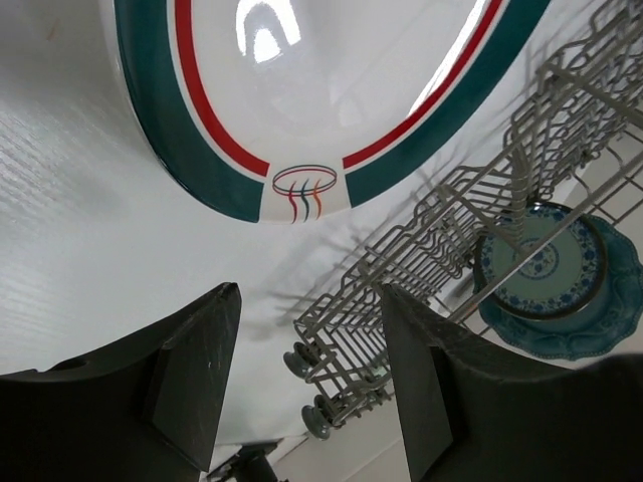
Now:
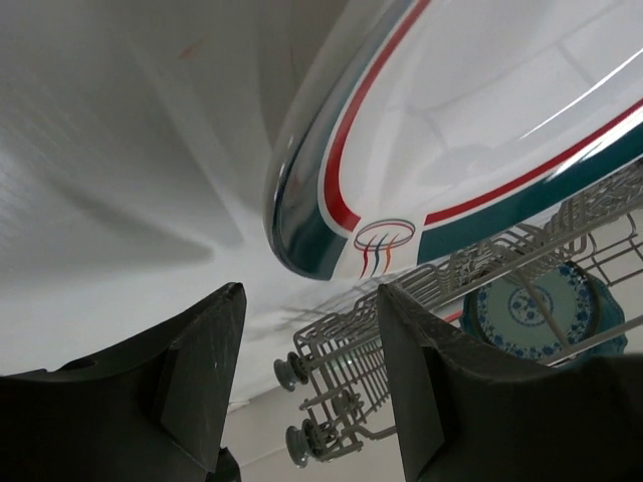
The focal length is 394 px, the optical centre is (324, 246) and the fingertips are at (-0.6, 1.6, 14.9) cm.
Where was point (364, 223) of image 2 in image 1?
[276, 169]
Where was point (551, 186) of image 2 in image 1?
[452, 106]
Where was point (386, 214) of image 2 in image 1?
[297, 160]
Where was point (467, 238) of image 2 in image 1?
[394, 173]
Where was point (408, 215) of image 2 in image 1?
[322, 160]
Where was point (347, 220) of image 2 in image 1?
[255, 165]
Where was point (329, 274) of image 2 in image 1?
[255, 215]
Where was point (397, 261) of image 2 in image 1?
[329, 205]
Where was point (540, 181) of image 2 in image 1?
[441, 103]
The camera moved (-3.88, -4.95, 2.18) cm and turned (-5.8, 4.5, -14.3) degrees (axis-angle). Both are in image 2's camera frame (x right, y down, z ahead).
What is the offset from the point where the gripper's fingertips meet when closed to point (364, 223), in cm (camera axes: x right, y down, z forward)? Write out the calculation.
Match in image 1: (276, 169)
Lens distortion: small
Without the rotation = (276, 169) rotated by (5.8, -4.5, 14.3) degrees = (269, 112)
Disparity in y = 112 - 223 = -111 px
Pixels from centre = 112 - 246 = -134 px
Depth = (focal length * move down - pixels from centre * move ahead) / disparity = (394 * (-4.95) - (-134) * 2.18) / (-111) = (-1950.3 - (-292.12)) / (-111) = -1658.18 / (-111) = 14.9 cm
Right of the camera = (x - centre x) * depth / focal length = (364 - 324) * 14.9 / 394 = 1.5 cm
Down from the camera = (y - centre y) * depth / focal length = (223 - 246) * 14.9 / 394 = -0.9 cm
Offset = (right, down, depth) - fingertips = (1.5, -0.9, 14.9) - (-0.6, 1.6, 14.9) = (2.1, -2.5, 0.0) cm
Between the fingers? no
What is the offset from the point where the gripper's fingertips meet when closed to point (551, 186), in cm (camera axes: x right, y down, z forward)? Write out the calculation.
Match in image 1: (452, 106)
Lens distortion: small
Without the rotation = (452, 106) rotated by (5.8, -4.5, 14.3) degrees = (459, 97)
Disparity in x = 459 - 551 = -92 px
Pixels from centre = 459 - 324 = 135 px
Depth = (focal length * move right - pixels from centre * move ahead) / disparity = (394 * (-3.88) - 135 * 2.18) / (-92) = (-1528.72 - 294.3) / (-92) = -1823.02 / (-92) = 19.8 cm
Right of the camera = (x - centre x) * depth / focal length = (551 - 324) * 19.8 / 394 = 11.4 cm
Down from the camera = (y - centre y) * depth / focal length = (186 - 246) * 19.8 / 394 = -3.0 cm
Offset = (right, down, depth) - fingertips = (11.4, -3.0, 19.8) - (-0.6, 1.6, 14.9) = (12.0, -4.6, 4.9) cm
Between the fingers? no
